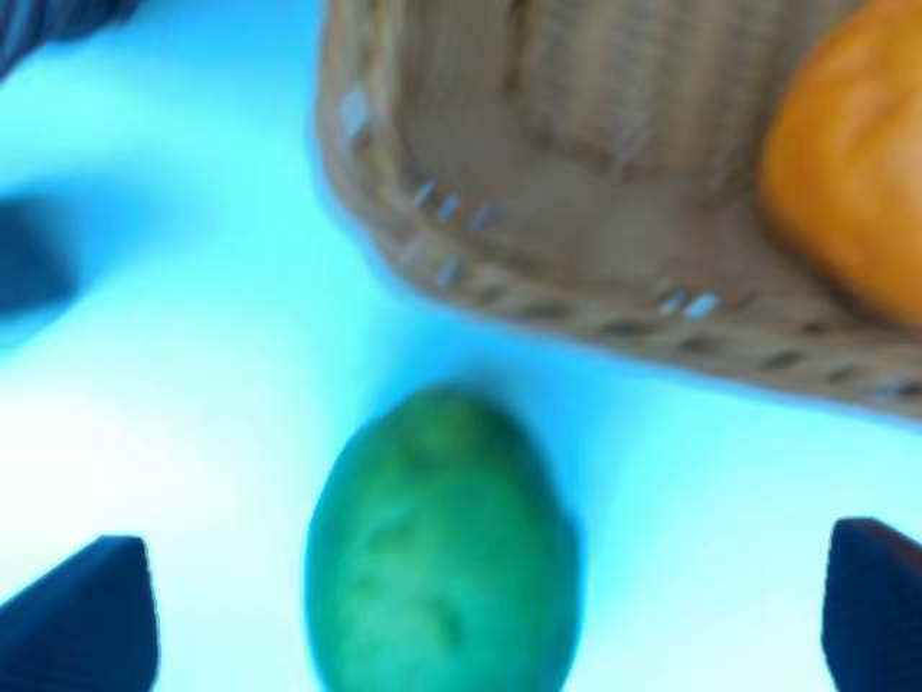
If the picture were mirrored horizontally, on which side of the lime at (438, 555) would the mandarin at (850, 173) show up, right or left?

left

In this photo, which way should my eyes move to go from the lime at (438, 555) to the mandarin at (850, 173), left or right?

right

